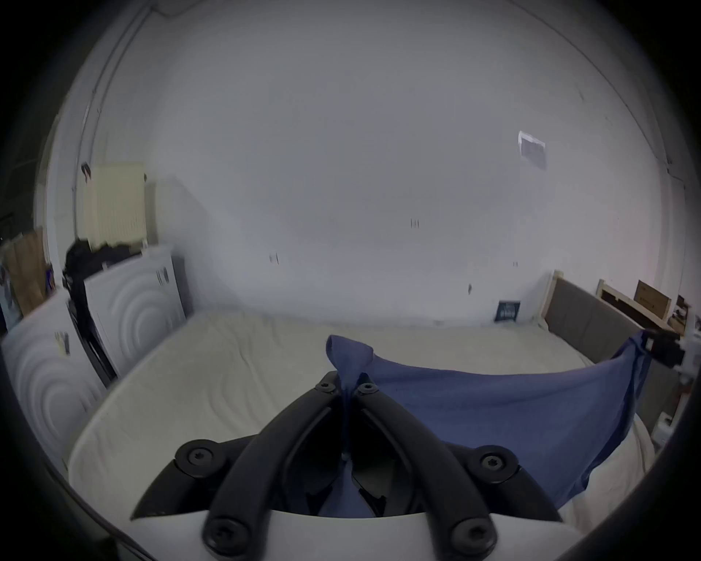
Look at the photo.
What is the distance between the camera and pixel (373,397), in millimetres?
~82 mm
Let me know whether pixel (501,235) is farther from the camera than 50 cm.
Yes
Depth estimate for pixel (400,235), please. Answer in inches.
~34.8 in
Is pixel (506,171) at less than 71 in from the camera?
Yes
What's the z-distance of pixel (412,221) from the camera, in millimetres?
~862 mm
